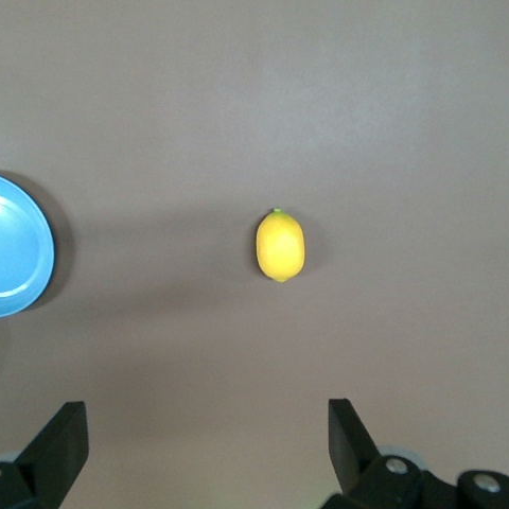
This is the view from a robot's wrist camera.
sideways + vertical offset from gripper axis to the lemon
(A) right: 65 millimeters, up: 50 millimeters (B) left: 65 millimeters, up: 50 millimeters (C) left: 65 millimeters, down: 50 millimeters (D) right: 65 millimeters, down: 50 millimeters
Answer: (A)
Is the lemon still farther away than 700 millimeters along the line the tool tip is pointing?
(A) No (B) Yes
Answer: (A)
